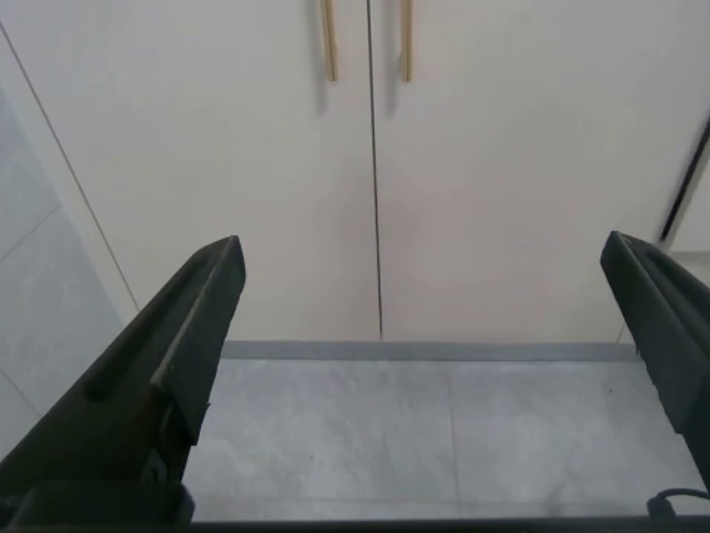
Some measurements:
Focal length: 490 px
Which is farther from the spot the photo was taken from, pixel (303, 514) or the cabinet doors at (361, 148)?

It would be pixel (303, 514).

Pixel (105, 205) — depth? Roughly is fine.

70cm, roughly.

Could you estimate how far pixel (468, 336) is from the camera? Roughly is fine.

I'd estimate 86cm.

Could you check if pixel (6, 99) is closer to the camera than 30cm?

no

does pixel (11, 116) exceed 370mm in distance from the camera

yes

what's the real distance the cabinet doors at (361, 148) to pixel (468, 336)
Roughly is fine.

Close to 42cm.

